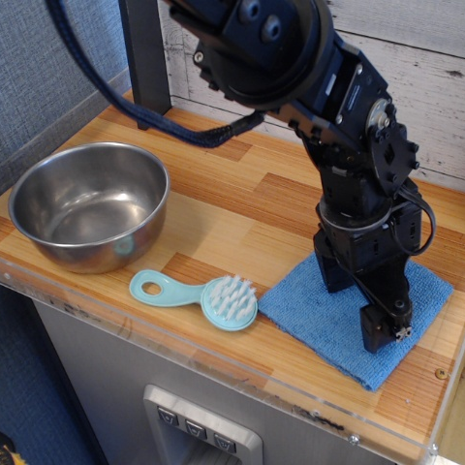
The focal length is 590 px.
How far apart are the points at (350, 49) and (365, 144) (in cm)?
4.9
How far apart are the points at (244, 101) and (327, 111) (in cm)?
4.6
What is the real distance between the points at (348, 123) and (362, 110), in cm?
1.1
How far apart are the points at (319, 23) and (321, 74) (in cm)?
2.7
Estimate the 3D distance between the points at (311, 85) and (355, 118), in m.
0.033
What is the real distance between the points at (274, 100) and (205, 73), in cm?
4.4
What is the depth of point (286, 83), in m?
0.213
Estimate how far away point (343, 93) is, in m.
0.247
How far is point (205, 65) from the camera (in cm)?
23.6
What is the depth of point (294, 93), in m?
0.212
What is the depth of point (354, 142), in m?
0.267
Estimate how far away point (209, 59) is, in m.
0.235
